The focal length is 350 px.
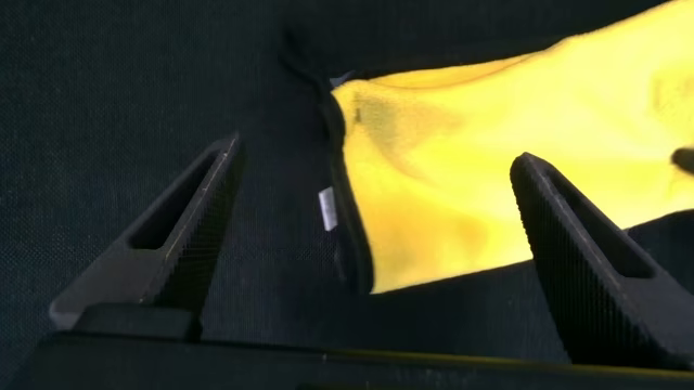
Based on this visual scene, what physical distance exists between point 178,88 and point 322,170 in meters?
0.098

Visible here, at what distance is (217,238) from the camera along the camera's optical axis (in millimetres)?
101

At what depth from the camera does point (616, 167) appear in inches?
9.15

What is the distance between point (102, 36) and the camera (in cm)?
19.9

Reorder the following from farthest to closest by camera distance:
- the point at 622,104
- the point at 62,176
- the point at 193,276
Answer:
the point at 622,104
the point at 62,176
the point at 193,276

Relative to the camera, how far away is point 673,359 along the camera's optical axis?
0.061 meters

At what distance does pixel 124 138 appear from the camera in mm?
197

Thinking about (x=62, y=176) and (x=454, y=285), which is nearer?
(x=62, y=176)

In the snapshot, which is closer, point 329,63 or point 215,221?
point 215,221

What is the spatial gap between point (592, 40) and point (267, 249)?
0.816ft

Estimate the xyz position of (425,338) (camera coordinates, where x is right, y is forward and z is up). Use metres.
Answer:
(0.056, 0.229, -0.095)

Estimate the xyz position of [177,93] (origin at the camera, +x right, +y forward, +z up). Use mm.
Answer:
(-96, 204, 59)

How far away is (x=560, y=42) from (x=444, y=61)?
77mm

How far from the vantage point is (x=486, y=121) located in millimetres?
221

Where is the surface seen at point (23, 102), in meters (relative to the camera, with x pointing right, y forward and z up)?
(-0.172, 0.188, 0.049)

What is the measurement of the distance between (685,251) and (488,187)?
19.1cm

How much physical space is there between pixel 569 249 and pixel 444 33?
197 mm

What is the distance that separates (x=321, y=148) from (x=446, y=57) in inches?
4.19

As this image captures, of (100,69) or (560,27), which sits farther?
(560,27)

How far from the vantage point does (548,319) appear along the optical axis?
24.8 cm

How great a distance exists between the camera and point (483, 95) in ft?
0.716

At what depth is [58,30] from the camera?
195 millimetres

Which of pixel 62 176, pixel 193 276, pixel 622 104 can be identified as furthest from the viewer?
pixel 622 104
